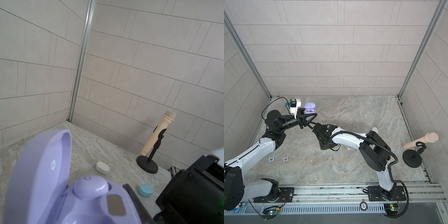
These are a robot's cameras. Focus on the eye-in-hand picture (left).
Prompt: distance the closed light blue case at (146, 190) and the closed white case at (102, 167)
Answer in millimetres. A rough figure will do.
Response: 191

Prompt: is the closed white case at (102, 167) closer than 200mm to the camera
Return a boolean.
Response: false

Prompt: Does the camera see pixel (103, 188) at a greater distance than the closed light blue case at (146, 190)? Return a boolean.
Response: false

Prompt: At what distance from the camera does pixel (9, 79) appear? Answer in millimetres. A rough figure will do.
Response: 429

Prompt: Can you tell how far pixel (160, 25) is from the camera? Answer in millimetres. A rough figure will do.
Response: 671

